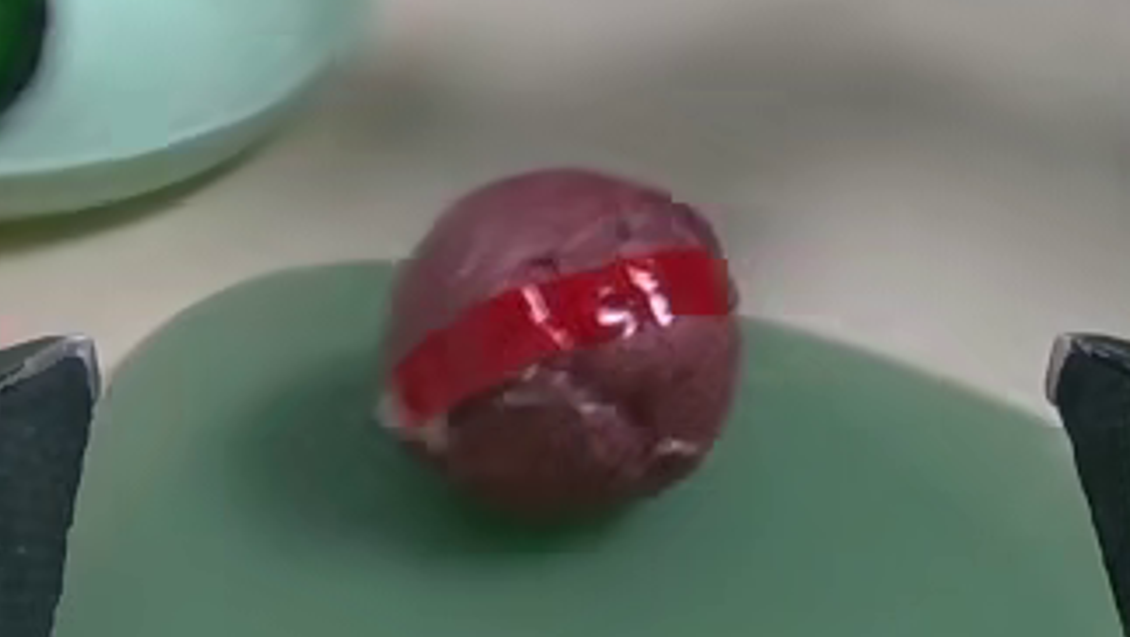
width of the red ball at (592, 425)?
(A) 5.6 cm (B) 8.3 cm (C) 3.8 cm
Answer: A
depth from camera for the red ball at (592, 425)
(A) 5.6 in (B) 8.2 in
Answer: B
